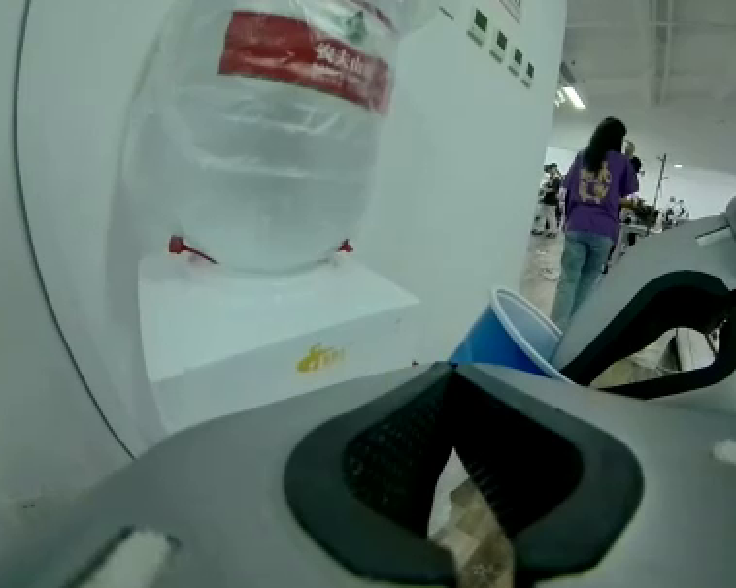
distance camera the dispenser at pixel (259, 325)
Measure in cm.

Approximately 27.2cm.

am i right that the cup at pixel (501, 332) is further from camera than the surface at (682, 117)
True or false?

False.

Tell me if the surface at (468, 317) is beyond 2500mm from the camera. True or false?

False.

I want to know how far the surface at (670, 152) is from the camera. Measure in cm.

Approximately 277.6cm.

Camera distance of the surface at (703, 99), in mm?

Approximately 2040mm.

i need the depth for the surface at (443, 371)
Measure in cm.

Approximately 10.8cm.

